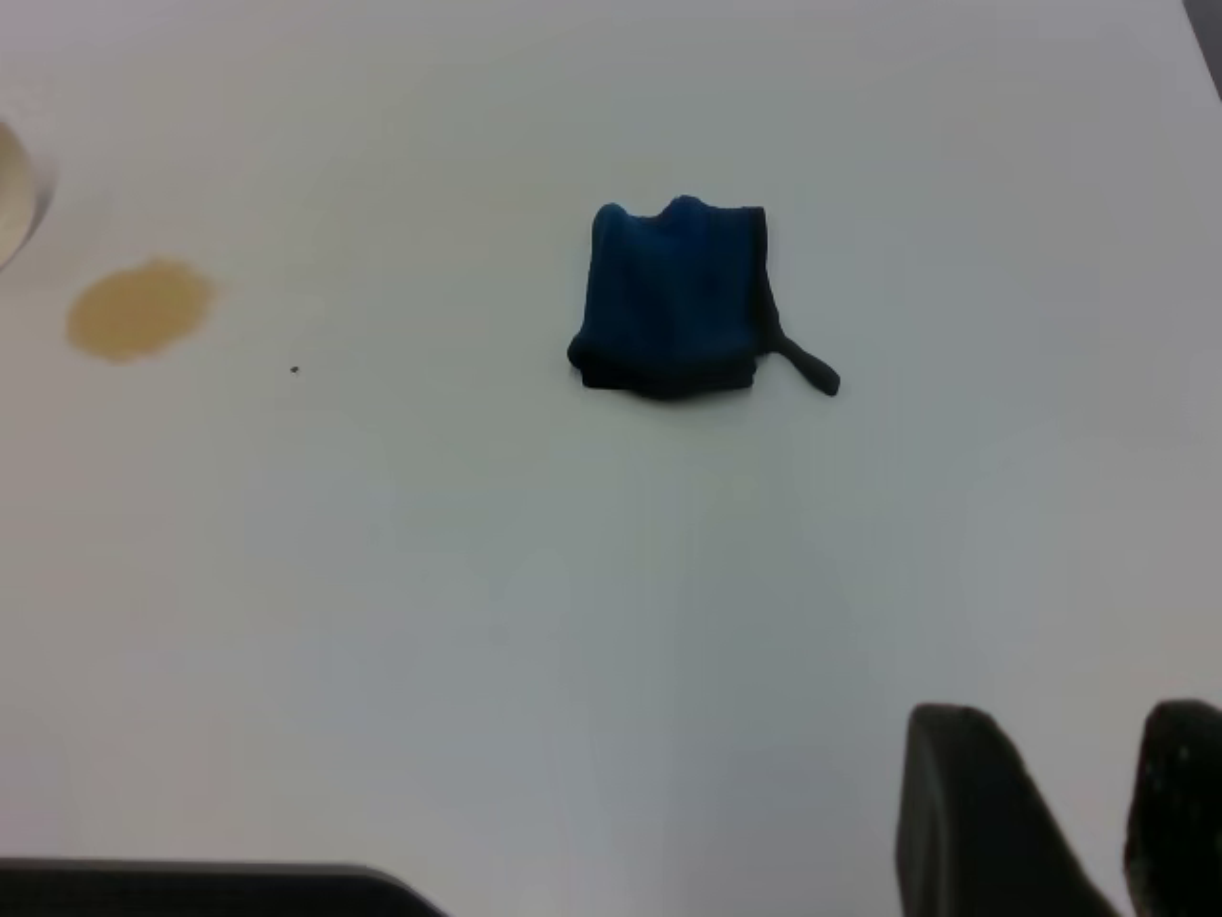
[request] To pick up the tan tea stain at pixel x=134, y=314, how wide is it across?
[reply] 0.08 m
